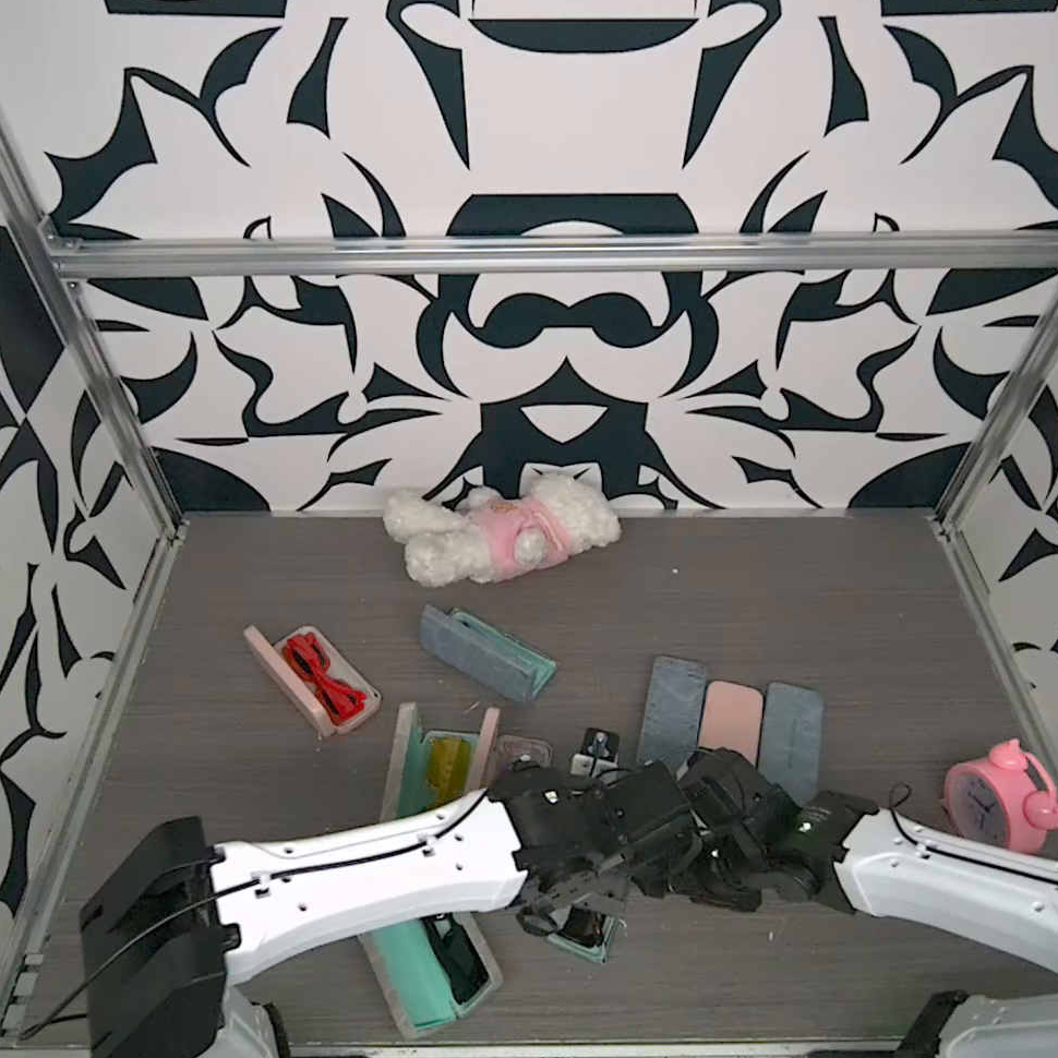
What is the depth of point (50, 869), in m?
0.94
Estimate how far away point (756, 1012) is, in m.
0.80
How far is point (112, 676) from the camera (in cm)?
110.7
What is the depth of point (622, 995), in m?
0.81
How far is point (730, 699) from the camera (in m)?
1.00
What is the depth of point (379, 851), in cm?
47.5
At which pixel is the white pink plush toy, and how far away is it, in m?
(490, 533), 1.079 m
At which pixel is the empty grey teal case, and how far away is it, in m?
(469, 642), 0.991 m
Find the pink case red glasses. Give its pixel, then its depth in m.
(335, 697), 1.007 m
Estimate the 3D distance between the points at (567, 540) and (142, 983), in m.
0.77
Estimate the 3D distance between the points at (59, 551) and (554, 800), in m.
0.77
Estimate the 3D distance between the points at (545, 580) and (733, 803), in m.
0.52
